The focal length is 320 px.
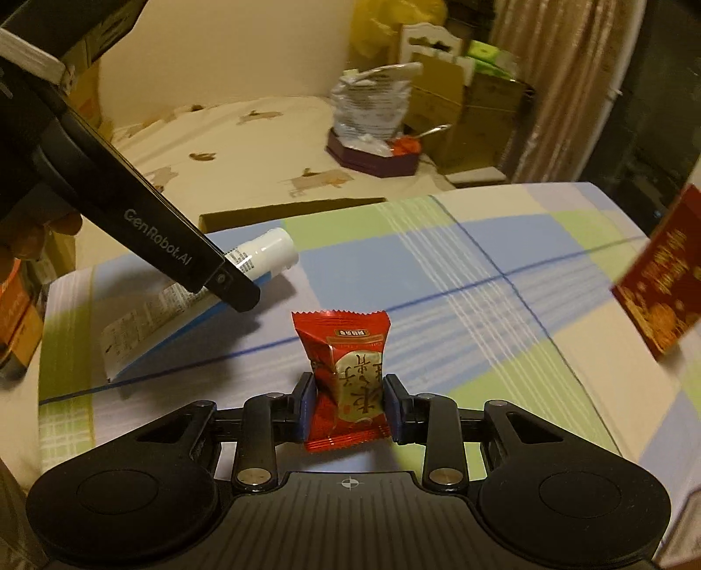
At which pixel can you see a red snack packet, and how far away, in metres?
[348, 373], 0.127 metres

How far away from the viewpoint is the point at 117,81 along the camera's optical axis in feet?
2.871

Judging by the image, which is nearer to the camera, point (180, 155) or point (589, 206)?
point (589, 206)

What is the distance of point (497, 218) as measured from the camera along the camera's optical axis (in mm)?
334

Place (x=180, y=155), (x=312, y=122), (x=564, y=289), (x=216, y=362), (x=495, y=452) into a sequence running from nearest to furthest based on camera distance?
(x=495, y=452), (x=216, y=362), (x=564, y=289), (x=180, y=155), (x=312, y=122)

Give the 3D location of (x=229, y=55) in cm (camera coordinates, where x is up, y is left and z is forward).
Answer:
(105.8, 50.9, 102.5)

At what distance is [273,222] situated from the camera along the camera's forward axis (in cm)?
27.3

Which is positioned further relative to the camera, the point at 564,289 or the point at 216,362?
the point at 564,289

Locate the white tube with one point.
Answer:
(246, 268)

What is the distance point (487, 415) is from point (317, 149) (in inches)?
40.57

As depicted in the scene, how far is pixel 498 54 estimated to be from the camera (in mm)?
899

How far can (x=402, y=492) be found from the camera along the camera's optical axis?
5.3 cm

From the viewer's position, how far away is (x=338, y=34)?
110.0cm

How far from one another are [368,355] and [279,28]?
150.8cm

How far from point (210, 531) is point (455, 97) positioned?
3.659ft

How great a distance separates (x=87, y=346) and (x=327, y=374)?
0.178 metres

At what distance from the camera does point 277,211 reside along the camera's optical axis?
21.11 inches

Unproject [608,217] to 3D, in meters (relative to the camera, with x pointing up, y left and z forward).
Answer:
(0.147, -0.440, 0.413)

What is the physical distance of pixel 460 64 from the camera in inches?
30.88
